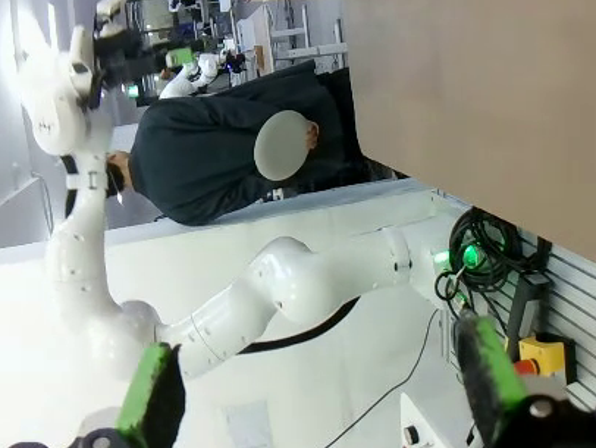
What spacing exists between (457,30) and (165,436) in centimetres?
63.4

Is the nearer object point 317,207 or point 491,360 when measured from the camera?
point 491,360

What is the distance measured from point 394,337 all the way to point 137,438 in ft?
6.274

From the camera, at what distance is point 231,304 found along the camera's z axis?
2.882 feet

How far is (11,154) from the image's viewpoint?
10.967ft

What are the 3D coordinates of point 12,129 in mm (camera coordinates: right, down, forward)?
(-2069, -649, 3420)

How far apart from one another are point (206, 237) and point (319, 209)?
1.314 ft

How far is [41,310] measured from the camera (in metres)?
1.806

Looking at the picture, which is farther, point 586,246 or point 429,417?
point 429,417

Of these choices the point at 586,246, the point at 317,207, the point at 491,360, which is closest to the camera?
the point at 491,360

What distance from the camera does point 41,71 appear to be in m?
0.802

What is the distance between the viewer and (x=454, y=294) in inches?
35.56

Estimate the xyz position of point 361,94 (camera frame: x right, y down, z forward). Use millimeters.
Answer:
(127, -257, 1034)

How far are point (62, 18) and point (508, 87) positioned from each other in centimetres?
497.3

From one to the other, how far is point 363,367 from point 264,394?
0.384 m

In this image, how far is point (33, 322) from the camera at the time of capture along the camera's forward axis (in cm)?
181.5

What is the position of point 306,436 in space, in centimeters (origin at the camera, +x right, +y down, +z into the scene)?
(2.5, 84.9, 200.8)

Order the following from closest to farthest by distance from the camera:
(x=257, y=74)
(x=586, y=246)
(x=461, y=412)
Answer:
(x=586, y=246) → (x=461, y=412) → (x=257, y=74)

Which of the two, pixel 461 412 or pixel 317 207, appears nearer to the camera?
pixel 461 412

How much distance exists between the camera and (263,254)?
0.929 m

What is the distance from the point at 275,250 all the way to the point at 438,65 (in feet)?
1.375

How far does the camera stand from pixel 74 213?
865mm

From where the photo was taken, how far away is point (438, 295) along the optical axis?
909 mm
